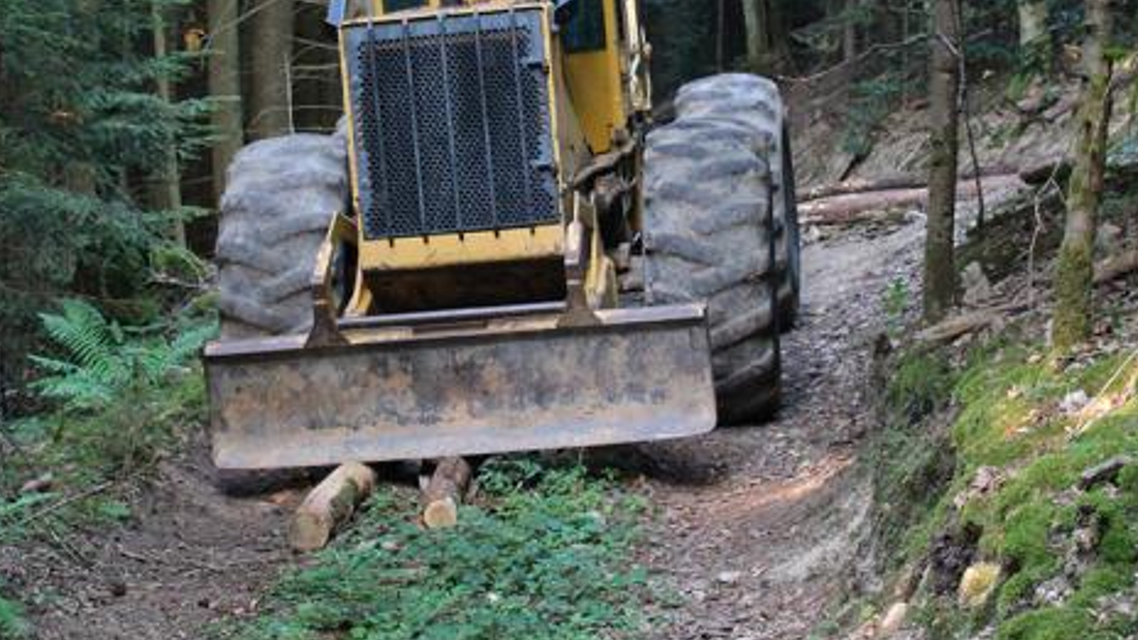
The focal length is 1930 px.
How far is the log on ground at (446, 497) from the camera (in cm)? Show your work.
Endpoints: (456, 457), (432, 529)
Actual size ≈ 32.5 cm
Apparent size = √((456 − 432)² + (529 − 457)²) = 76 px
Distance = focal length × actual size ÷ apparent size = 1930 × 32.5 ÷ 76 = 825.3 cm
